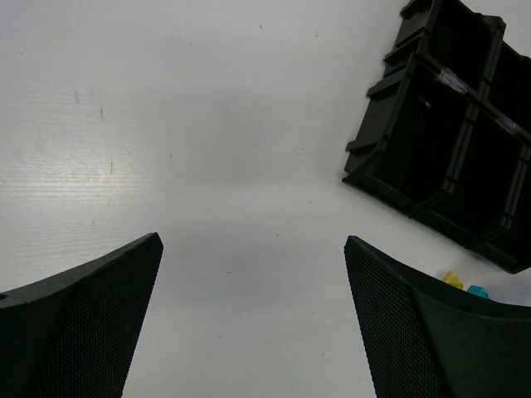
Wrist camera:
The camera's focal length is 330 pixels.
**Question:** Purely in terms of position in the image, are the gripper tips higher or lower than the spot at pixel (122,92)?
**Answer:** lower

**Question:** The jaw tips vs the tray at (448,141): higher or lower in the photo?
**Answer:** lower

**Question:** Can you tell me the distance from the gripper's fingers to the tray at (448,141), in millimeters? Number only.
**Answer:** 406

